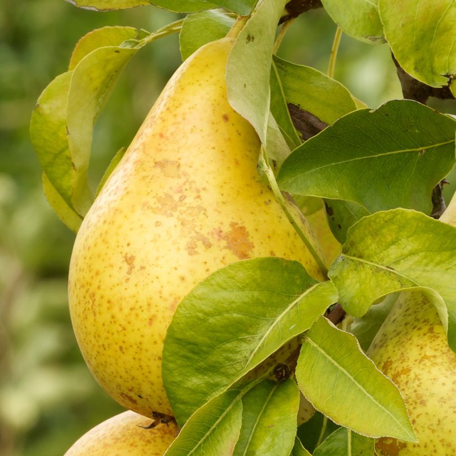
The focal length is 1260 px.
Q1. What's the range from the camera to the green leaf at column 236, row 325?
A1. The depth is 0.350 m.

Q2. Guess the length of the ripe pear at column 171, row 229.
A2. I'd put the ripe pear at column 171, row 229 at 0.111 m.

Q3. gripper aperture needed for the ripe pear at column 171, row 229?
A3. About 0.071 m, judging by the image.

Q4. How far away does the ripe pear at column 171, row 229 sit from the point where this was shot?
A4. 0.366 m from the camera.

